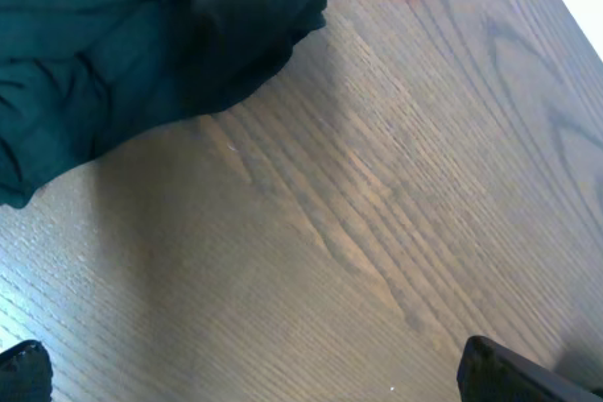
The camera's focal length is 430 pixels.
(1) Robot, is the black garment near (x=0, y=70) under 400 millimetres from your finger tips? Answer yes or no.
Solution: Yes
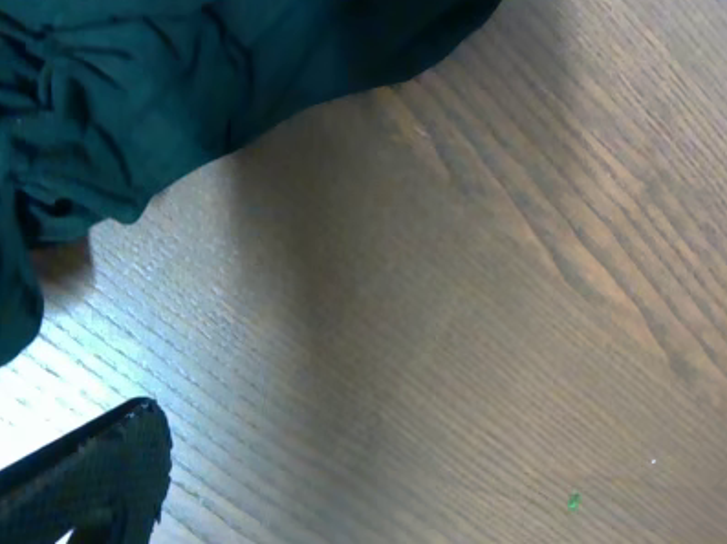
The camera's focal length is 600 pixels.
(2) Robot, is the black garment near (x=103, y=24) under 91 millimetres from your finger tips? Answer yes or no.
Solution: No
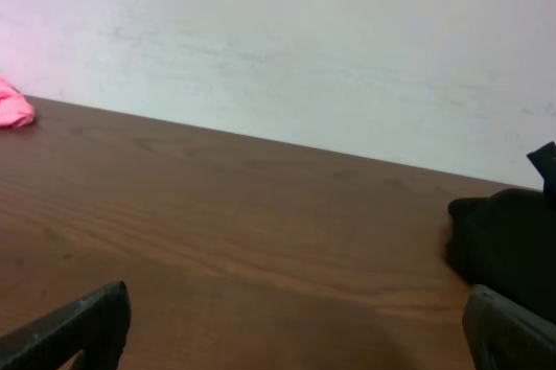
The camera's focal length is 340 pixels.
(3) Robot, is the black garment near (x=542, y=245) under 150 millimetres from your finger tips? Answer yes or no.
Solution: No
